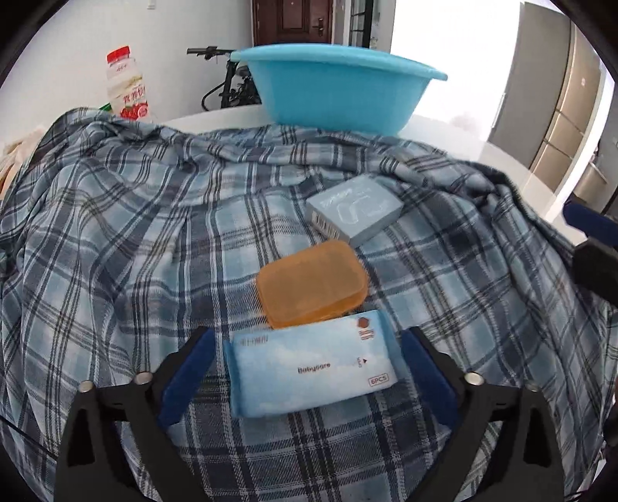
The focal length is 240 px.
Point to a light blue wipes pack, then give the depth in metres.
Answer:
(309, 371), 0.098 metres

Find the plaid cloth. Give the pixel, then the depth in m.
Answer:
(135,232), 0.166 m

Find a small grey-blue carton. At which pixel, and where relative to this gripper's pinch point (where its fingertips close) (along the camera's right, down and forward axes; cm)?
[355,209], offset (3.4, -7.2, 3.3)

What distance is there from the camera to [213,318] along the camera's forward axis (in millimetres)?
133

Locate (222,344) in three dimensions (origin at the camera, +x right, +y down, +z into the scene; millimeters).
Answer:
(-50, 48, 125)

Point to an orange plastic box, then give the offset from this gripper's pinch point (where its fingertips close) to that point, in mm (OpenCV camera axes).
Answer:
(313, 282), offset (3, -24, -6)

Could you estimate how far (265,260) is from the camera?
0.159 m

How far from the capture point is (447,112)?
1.190 m

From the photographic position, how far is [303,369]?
3.88 inches

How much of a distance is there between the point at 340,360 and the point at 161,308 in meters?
0.108

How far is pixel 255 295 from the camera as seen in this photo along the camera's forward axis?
143 millimetres

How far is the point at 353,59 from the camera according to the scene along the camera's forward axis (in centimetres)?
14.8

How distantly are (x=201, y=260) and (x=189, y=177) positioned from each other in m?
0.115

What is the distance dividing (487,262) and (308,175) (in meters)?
0.176

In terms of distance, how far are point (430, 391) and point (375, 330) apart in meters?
0.042

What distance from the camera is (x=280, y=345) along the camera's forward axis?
104 millimetres

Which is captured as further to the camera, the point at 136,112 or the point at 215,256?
the point at 136,112

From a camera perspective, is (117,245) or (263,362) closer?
(263,362)

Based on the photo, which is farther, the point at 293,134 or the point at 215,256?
the point at 293,134

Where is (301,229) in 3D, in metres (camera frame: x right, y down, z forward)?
(-0.005, -0.023, 0.174)

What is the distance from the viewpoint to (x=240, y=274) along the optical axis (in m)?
0.152
